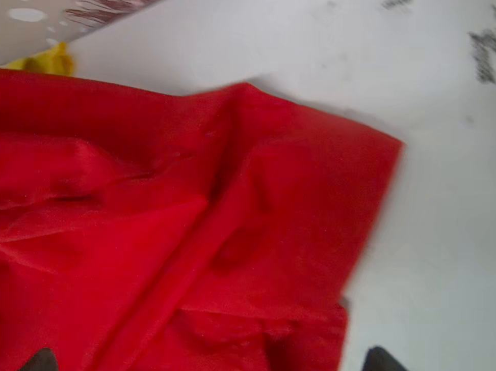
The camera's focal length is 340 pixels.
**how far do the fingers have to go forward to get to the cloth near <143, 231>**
Looks like 6.6 inches.

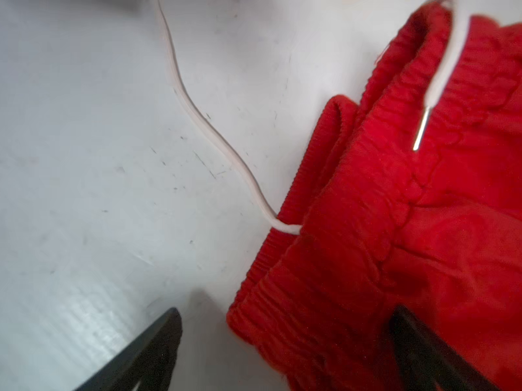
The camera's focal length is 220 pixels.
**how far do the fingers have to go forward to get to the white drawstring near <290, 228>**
Looks like 1.6 inches.

